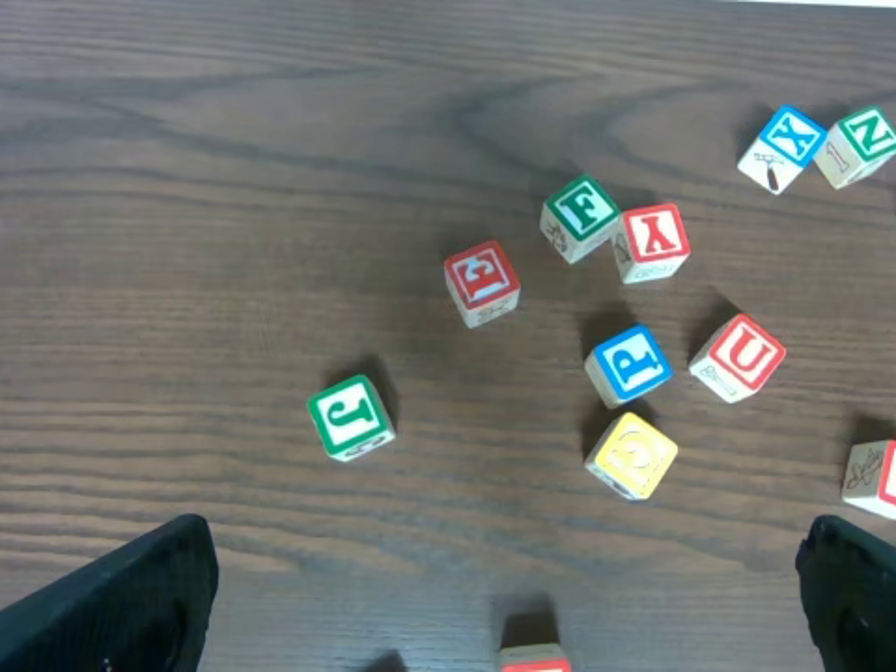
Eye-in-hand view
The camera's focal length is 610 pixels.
**Question:** which direction does the block at pixel (895, 482) need to be dragged to reach the yellow cube at pixel (630, 460), right or left?
**Answer:** Left.

**Question:** In this image, should the gripper shift left or right to widen the gap between itself and the green-edged cube at pixel (346, 409)?
**Answer:** Right.

**Question:** Will moving the gripper forward by 10cm overshoot the green-edged cube at pixel (346, 409) at the fingertips?
**Answer:** No.

**Question:** Moving forward 11cm, would the gripper's fingertips stop short of the block at pixel (895, 482)?
**Answer:** Yes.

